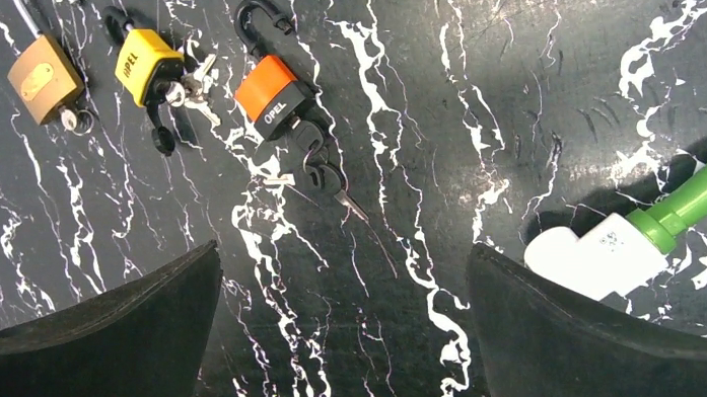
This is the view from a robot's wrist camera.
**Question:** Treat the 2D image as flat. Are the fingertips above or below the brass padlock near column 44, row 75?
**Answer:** below

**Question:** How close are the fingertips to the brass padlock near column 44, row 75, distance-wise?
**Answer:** 353 mm

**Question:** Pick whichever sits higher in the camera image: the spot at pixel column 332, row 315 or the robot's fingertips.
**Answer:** the robot's fingertips

